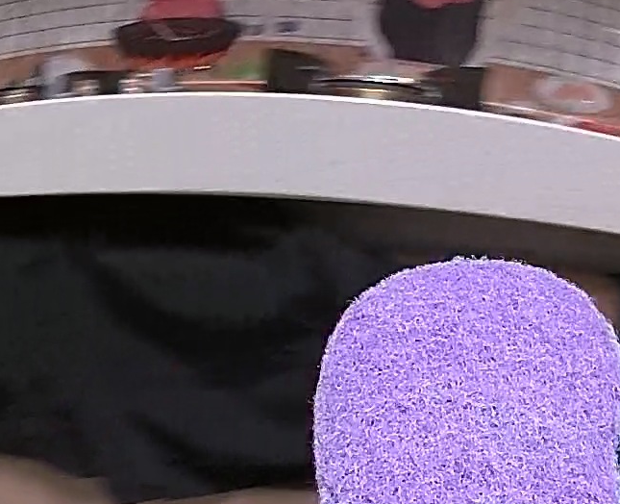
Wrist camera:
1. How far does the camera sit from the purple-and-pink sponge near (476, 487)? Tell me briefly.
Close to 9.7cm.
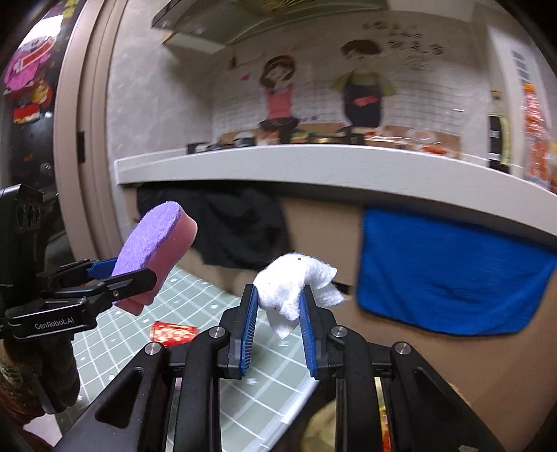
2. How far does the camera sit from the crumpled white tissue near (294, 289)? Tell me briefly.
Close to 12.0cm.
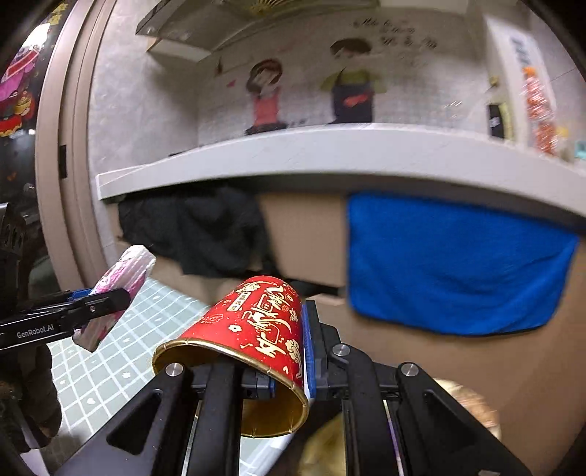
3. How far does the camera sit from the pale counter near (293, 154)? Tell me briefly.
Close to 25.3cm.
